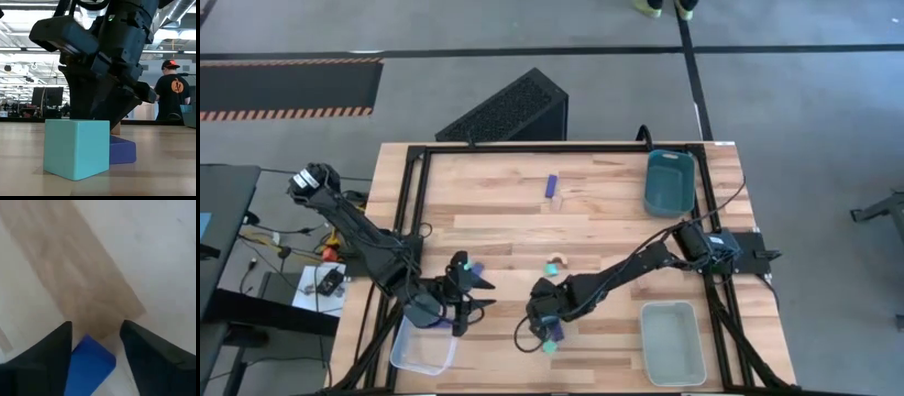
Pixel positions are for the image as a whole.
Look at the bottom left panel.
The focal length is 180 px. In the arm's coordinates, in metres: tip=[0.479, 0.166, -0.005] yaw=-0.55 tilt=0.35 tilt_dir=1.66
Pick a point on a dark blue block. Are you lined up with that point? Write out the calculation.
Dark blue block: at (91, 360)
Where the gripper would land: (99, 329)
Gap right in the picture ≈ -0.003 m
Gap up in the picture ≈ -0.014 m
Picture right, in the arm's axes = (cos(yaw), sin(yaw)) = (cos(-0.55), sin(-0.55)) = (0.853, -0.523)
Picture up, in the arm's axes = (-sin(yaw), cos(yaw)) = (0.523, 0.853)
Move = gap right × picture right + gap up × picture up = -0.003 × (0.853, -0.523) + (-0.014) × (0.523, 0.853) = (-0.010, -0.010) m
Target = tip + move = (0.479, 0.166) + (-0.010, -0.010) = (0.469, 0.156) m
Distance to move = √((-0.010)² + (-0.010)²) = 0.014 m
Lined up (within 0.02 m)? 0.014 < 0.02, so yes
